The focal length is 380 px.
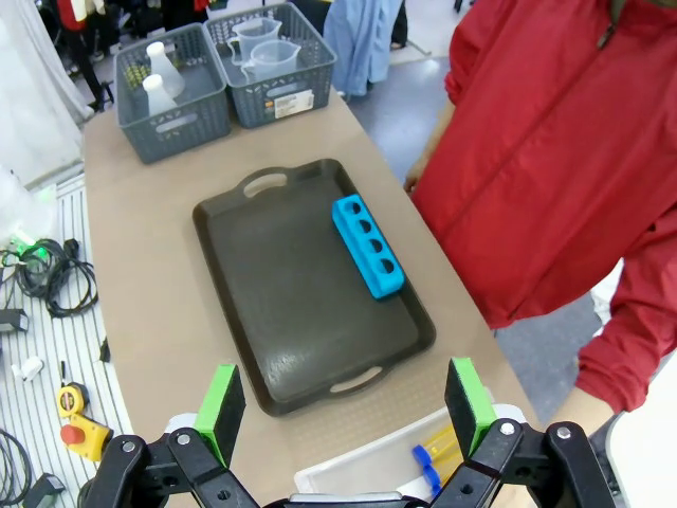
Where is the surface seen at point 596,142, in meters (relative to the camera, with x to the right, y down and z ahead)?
(0.303, -0.140, 0.368)

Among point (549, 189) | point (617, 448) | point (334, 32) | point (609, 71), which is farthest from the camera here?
point (334, 32)

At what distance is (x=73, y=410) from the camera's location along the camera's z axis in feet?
1.909

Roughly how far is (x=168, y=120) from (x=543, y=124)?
0.625 meters

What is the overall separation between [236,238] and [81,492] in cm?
59.4

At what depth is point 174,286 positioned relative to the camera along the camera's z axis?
610mm

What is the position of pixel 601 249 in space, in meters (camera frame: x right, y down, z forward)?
(0.343, -0.016, 0.423)

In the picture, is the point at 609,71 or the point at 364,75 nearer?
the point at 609,71

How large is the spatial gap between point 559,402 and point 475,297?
3.854ft

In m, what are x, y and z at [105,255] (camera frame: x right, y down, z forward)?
(-0.436, -0.010, 0.627)

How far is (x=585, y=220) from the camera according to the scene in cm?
40.9

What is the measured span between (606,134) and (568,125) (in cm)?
5.2

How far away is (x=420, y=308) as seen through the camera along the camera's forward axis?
58.3 cm

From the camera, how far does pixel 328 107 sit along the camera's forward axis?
0.805 meters

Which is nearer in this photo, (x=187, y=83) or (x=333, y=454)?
(x=333, y=454)

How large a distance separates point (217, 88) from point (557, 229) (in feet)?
2.351

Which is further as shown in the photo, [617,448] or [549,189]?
[617,448]

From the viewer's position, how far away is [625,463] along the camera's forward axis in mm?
500

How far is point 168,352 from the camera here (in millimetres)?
562

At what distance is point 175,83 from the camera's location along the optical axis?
2.530 ft

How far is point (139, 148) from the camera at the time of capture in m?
0.661

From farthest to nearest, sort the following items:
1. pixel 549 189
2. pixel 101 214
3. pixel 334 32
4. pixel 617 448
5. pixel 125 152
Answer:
1. pixel 334 32
2. pixel 125 152
3. pixel 101 214
4. pixel 617 448
5. pixel 549 189

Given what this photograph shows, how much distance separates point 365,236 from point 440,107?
6.120ft
